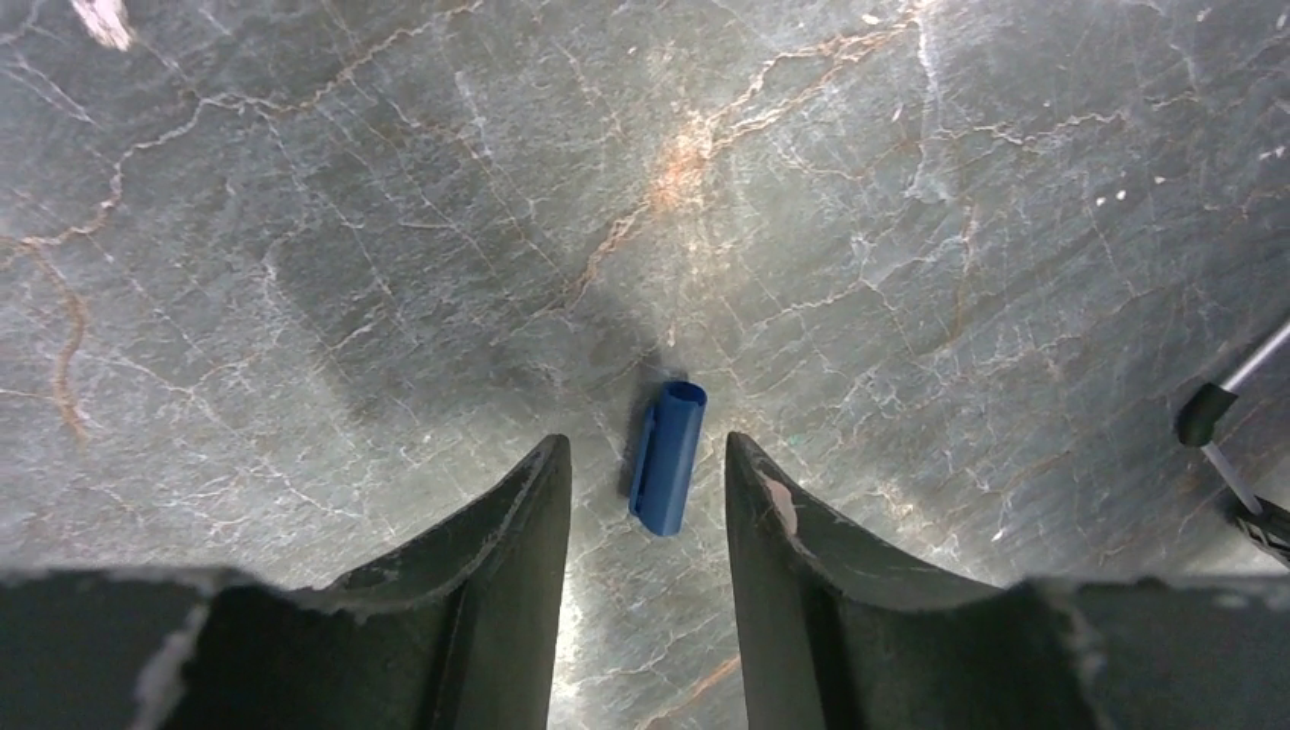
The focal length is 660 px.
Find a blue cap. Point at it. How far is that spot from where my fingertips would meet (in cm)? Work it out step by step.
Where the fingertips would meet: pixel (646, 449), depth ≈ 14.9 cm
Blue cap: pixel (668, 457), depth ≈ 16.4 cm
Forward = object depth − fingertip depth = 16.4 − 14.9 = 1.5 cm
Right of the fingertips ≈ 0.5 cm
Down from the fingertips ≈ 0.4 cm
Distance = √(forward² + right² + down²) = √(1.5² + 0.5² + 0.4²) = 1.6 cm
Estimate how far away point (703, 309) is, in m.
0.16
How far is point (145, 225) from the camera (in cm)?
11.0
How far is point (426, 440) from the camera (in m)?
0.15
